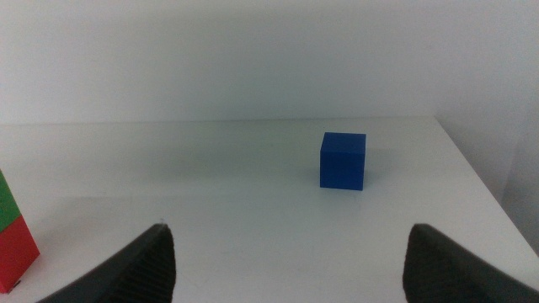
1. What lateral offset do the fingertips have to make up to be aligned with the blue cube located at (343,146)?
right 7.7 cm
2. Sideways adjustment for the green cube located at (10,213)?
left 23.3 cm
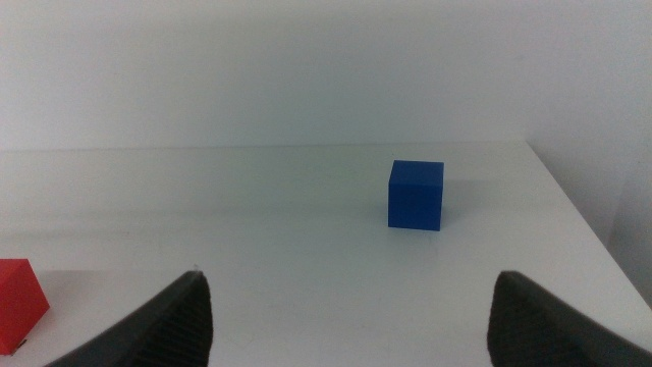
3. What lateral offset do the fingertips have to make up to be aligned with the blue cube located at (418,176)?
right 8.0 cm
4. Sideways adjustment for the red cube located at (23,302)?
left 23.3 cm
